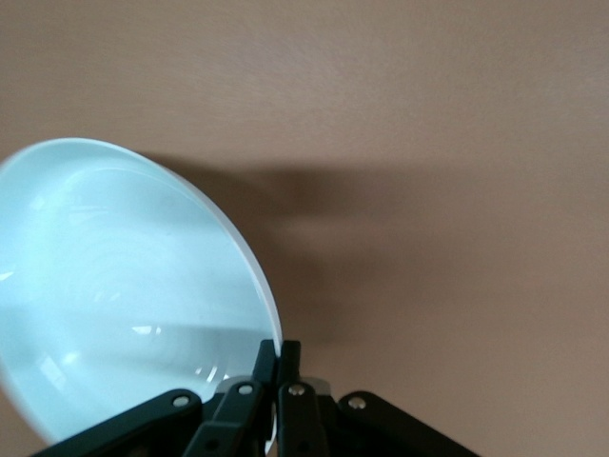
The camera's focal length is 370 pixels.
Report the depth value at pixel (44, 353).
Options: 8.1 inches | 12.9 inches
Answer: 8.1 inches
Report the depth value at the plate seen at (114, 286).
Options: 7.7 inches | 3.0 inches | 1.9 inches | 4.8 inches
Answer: 7.7 inches
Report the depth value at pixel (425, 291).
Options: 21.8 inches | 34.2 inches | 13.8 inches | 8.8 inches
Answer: 8.8 inches
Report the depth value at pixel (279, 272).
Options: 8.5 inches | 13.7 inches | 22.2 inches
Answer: 8.5 inches
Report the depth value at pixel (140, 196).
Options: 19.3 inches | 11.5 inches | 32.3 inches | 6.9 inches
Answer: 6.9 inches
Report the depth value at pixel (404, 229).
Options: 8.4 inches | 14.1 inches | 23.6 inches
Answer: 8.4 inches
